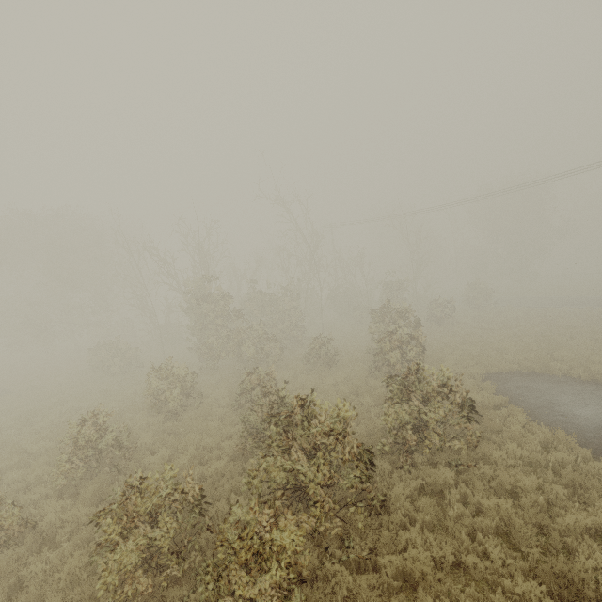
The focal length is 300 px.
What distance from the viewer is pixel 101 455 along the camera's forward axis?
393 inches

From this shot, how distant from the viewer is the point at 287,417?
671 centimetres

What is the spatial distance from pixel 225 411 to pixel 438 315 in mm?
19765

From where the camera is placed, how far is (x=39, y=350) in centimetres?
3469

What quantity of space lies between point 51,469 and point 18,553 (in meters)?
3.43

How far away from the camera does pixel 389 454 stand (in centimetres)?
909

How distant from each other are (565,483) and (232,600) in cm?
780

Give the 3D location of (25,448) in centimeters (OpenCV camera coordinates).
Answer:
(-1063, 569, 1163)

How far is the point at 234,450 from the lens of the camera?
32.3ft

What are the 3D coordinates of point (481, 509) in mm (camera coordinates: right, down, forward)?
(4259, 4926, 7117)

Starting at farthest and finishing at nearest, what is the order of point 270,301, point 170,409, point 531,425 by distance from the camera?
point 270,301 > point 170,409 > point 531,425

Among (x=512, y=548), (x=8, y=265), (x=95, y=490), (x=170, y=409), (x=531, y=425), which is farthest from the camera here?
(x=8, y=265)

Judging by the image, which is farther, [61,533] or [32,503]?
[32,503]

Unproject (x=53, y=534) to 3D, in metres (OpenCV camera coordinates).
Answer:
(-6.34, 5.98, 7.70)

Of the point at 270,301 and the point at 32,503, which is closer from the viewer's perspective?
the point at 32,503

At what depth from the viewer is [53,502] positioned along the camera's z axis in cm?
800

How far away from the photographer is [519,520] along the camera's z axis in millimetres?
6078

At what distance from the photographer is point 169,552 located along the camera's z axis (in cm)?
595

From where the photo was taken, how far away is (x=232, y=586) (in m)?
4.61

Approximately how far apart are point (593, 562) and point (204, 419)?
12205 mm

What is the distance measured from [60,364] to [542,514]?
3159 cm

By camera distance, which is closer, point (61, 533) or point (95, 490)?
point (61, 533)
